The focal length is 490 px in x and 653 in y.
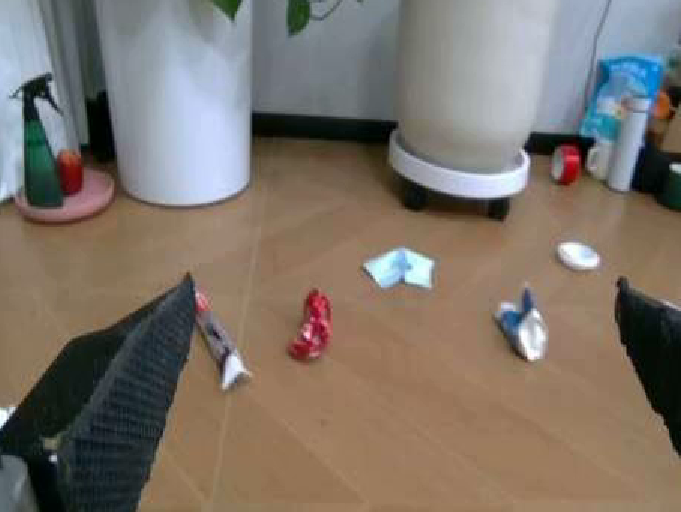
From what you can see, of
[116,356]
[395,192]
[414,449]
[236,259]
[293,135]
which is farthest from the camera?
[293,135]

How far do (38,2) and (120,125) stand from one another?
0.261 metres

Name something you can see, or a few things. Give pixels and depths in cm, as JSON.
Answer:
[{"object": "tube", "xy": [216, 340], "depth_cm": 80.7}]

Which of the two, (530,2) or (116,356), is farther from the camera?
(530,2)

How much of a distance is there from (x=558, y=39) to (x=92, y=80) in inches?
60.72

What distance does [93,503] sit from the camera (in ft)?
0.224

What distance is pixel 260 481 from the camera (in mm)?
638

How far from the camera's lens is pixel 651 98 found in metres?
1.455

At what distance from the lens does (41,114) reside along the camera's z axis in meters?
1.162

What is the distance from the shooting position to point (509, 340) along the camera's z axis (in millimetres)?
906

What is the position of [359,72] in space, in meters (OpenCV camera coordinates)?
(0.065, -0.468, 1.670)

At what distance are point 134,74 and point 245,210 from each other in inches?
13.62

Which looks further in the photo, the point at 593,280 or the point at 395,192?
the point at 395,192

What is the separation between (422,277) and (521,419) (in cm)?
35.3

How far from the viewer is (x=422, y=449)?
0.696 meters

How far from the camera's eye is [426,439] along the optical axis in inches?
27.96

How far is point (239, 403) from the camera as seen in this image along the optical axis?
74.3 cm

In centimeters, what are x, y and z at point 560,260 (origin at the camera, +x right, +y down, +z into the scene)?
(54.0, 0.9, 116.4)
